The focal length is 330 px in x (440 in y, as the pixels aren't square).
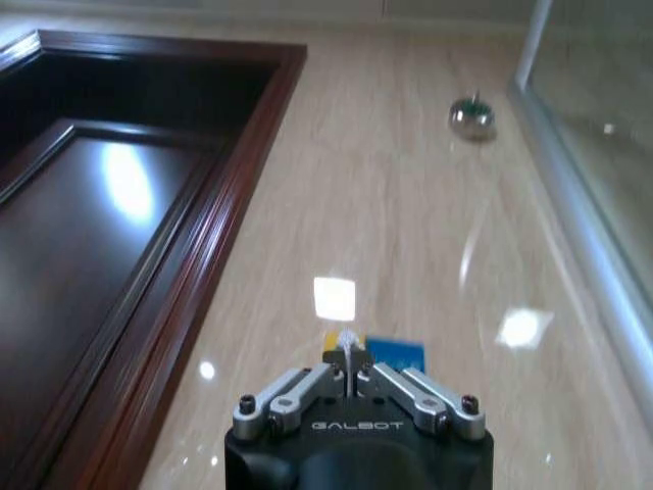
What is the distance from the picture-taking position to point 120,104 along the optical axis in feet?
2.163

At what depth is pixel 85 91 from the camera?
665 mm

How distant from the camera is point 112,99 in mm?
661
